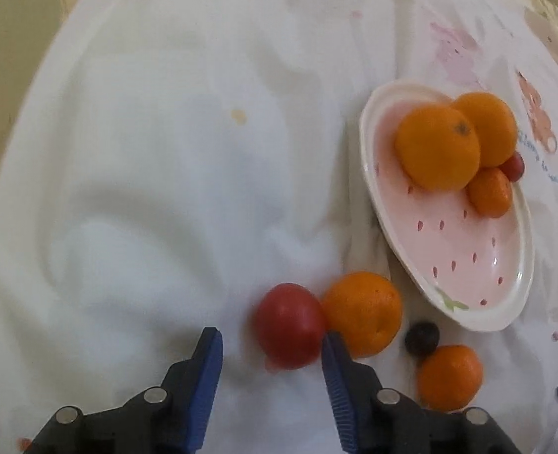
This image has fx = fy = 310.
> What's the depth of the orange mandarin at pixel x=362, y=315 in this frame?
13.3 cm.
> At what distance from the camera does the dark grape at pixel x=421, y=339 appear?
16.3 cm, roughly.
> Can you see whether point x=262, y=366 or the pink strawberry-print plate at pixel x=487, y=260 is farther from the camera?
It's the pink strawberry-print plate at pixel x=487, y=260.
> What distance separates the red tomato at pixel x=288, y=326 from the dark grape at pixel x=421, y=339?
They're about 9.6 cm apart.
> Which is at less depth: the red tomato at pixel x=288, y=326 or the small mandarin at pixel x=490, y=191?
The nearer one is the red tomato.
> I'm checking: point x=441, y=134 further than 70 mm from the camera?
yes
